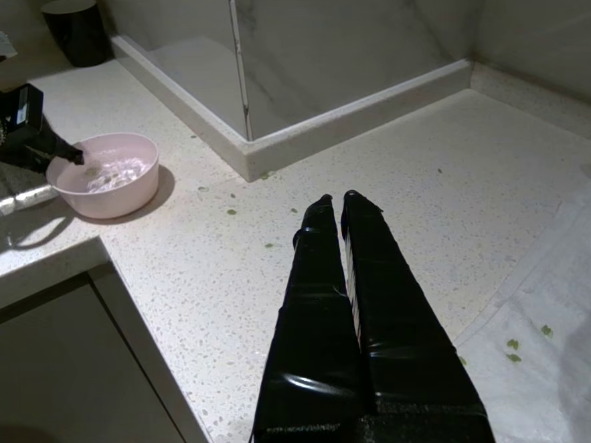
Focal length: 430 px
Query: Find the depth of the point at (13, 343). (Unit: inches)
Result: Close to 19.7 inches.
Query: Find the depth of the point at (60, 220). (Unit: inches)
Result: Close to 19.3 inches.
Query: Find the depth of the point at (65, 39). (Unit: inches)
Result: Close to 30.1 inches.
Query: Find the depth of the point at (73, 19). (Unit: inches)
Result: Close to 29.0 inches.
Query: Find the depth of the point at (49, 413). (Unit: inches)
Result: Close to 23.5 inches.
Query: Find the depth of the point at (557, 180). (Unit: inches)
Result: Close to 19.7 inches.
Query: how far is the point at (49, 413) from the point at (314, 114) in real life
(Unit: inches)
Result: About 21.3 inches, straight-line.
